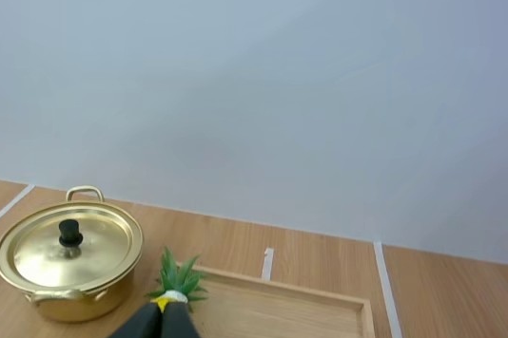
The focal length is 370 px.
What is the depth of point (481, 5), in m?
0.381
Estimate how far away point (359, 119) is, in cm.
47.7
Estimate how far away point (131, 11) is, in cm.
46.3
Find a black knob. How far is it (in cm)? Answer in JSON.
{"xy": [71, 237], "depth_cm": 43.2}
